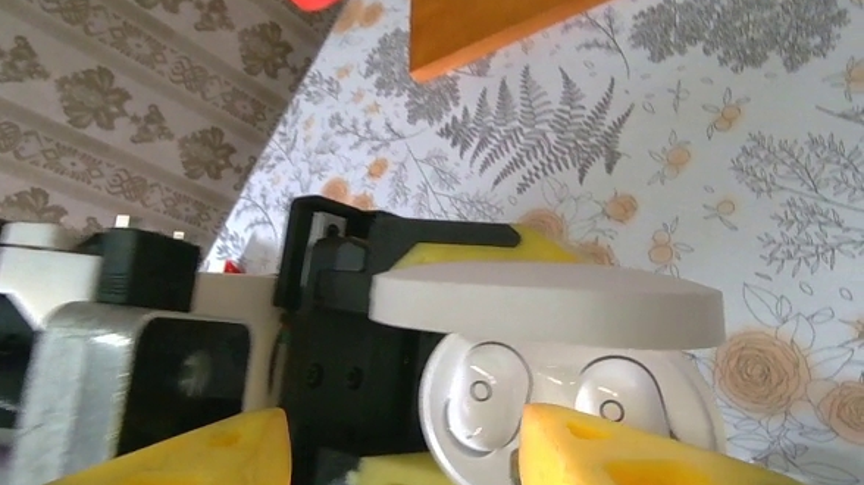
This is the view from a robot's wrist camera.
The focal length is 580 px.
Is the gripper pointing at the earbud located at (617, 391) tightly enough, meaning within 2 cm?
No.
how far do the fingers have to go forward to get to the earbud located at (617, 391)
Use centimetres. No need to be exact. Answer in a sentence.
It's 1 cm.
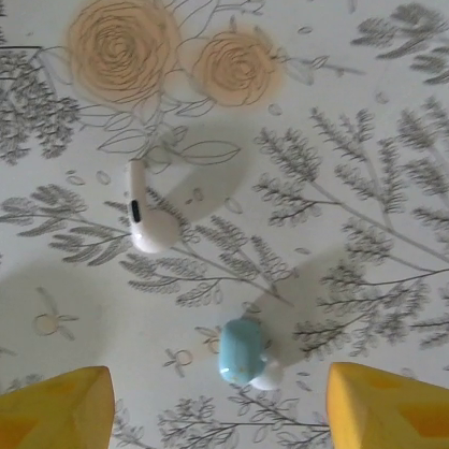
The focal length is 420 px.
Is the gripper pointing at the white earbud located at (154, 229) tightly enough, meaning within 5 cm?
Yes.
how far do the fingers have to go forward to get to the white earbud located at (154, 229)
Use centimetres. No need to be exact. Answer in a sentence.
It's 6 cm.
